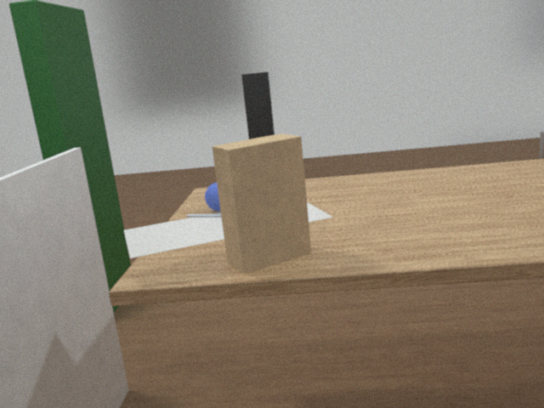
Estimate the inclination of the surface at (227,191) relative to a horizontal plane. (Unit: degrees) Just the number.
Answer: 90
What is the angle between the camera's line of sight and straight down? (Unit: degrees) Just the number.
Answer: 75
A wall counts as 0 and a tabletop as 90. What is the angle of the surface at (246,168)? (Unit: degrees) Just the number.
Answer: 0
